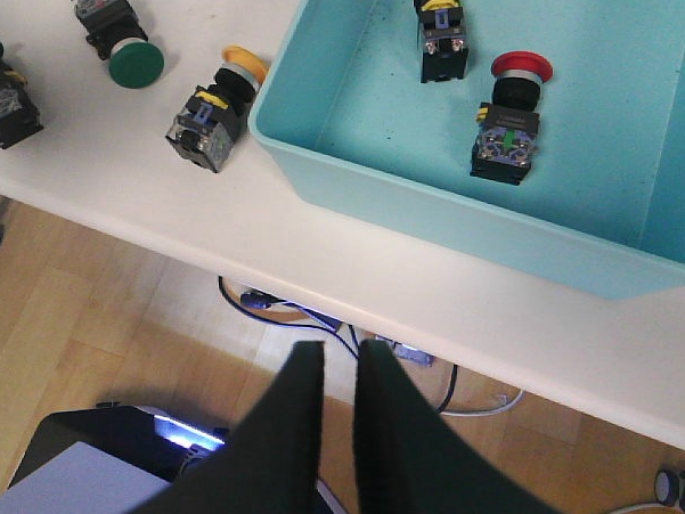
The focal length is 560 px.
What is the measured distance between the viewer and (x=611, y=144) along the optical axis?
1.233 feet

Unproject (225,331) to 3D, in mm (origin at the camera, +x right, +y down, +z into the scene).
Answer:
(-233, 147, 1118)

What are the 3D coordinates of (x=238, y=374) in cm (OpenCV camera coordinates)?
(-20.1, 22.7, 109.4)

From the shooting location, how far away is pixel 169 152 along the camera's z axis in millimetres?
394

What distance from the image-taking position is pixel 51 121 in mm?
405

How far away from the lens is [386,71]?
1.306 ft

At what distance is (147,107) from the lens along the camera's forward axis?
405mm

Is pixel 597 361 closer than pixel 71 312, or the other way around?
pixel 597 361

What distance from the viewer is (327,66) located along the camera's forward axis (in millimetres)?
359

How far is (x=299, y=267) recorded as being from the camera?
367 millimetres

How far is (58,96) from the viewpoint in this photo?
16.16 inches

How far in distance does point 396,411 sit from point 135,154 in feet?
1.177

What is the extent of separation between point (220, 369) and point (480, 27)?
0.860m

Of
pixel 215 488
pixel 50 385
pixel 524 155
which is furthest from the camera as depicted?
pixel 50 385

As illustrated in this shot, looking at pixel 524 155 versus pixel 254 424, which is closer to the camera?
pixel 254 424

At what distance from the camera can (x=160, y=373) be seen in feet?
3.612

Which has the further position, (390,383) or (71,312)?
(71,312)

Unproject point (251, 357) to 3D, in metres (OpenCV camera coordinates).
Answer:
(-0.178, 0.196, 1.102)

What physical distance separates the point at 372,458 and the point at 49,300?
4.018ft

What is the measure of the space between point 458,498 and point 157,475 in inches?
35.11

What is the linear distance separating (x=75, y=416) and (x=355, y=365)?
0.494 metres

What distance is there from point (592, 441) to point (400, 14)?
919 mm

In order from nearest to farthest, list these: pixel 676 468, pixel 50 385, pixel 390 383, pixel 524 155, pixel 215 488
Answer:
pixel 215 488 < pixel 390 383 < pixel 524 155 < pixel 676 468 < pixel 50 385
